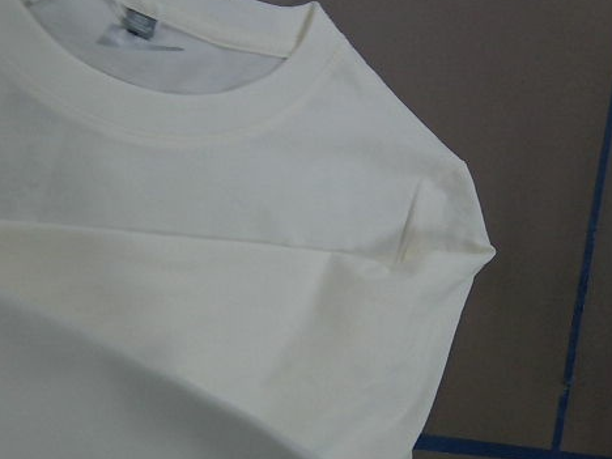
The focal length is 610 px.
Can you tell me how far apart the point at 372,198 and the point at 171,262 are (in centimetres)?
13.0

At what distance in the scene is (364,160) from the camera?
14.40 inches

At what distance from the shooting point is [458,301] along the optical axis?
0.399 meters

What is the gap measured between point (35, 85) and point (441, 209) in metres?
0.245

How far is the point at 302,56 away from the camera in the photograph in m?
0.346

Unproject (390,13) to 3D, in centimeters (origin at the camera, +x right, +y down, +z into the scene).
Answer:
(5.2, -13.4, 37.9)

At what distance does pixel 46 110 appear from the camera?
27.7 centimetres

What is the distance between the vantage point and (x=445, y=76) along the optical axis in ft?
1.316

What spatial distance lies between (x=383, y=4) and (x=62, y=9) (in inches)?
7.41

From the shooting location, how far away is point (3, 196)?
0.873ft

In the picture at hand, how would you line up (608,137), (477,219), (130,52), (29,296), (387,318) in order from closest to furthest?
1. (29,296)
2. (130,52)
3. (387,318)
4. (477,219)
5. (608,137)

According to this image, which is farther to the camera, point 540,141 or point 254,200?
point 540,141

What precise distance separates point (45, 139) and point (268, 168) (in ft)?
0.364

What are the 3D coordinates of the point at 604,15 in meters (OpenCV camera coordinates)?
(0.244, -0.176, 0.491)

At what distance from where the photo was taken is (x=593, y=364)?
0.470 metres

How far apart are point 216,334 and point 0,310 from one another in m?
0.104

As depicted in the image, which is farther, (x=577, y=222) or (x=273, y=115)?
(x=577, y=222)

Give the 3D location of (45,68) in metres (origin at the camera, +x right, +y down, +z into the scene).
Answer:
(-0.116, -0.071, 0.278)

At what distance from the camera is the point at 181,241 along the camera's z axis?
0.994 feet

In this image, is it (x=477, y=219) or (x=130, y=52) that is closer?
(x=130, y=52)

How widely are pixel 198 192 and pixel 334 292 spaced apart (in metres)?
0.098

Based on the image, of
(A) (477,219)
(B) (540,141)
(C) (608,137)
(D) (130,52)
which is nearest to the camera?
(D) (130,52)

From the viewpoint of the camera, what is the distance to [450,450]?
15.36 inches
